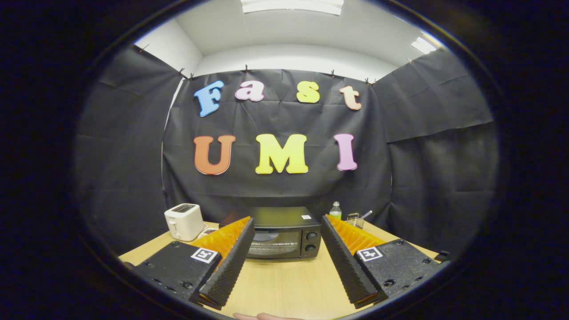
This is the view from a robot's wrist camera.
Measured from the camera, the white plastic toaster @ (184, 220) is 18 in away.
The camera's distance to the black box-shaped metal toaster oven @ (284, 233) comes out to 16 in.
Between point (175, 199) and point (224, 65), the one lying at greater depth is point (224, 65).
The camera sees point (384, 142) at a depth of 40 in.
